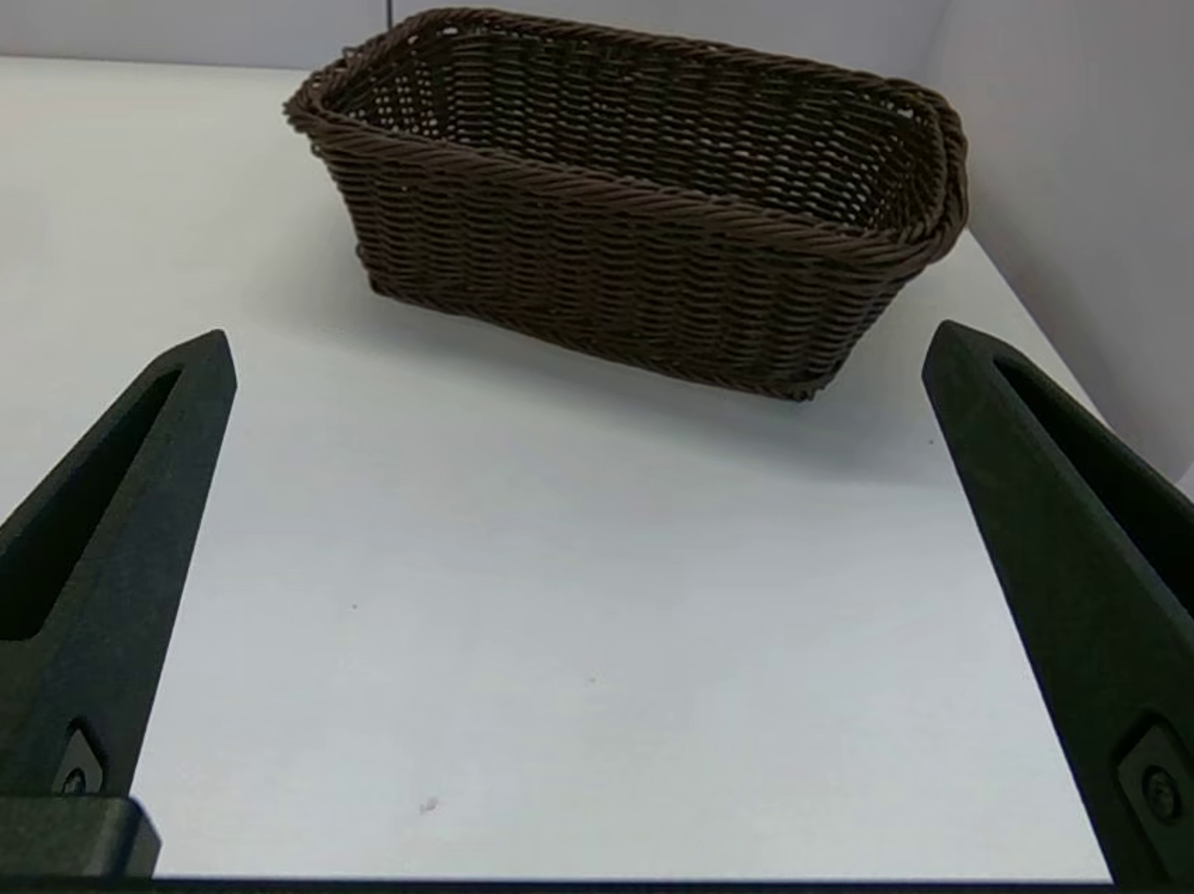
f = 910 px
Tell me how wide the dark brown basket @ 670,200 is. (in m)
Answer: My estimate is 0.255 meters.
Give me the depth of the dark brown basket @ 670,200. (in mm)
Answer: The dark brown basket @ 670,200 sits about 343 millimeters away.
